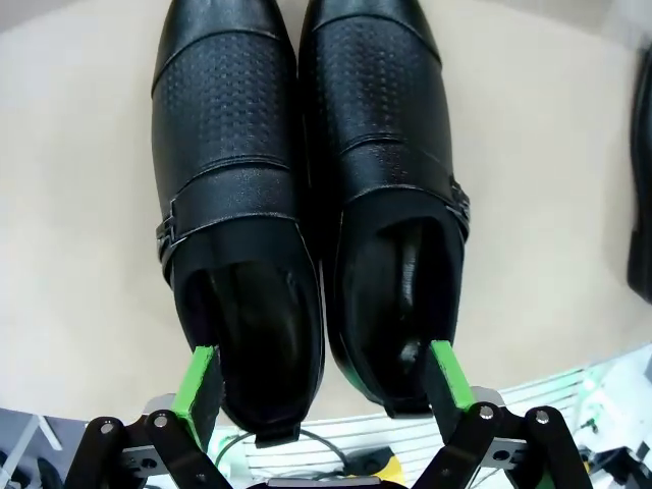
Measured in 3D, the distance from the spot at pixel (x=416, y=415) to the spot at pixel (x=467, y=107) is 20 centimeters.
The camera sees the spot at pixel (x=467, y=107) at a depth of 23 centimeters.
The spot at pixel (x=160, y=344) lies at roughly 25 centimeters from the camera.
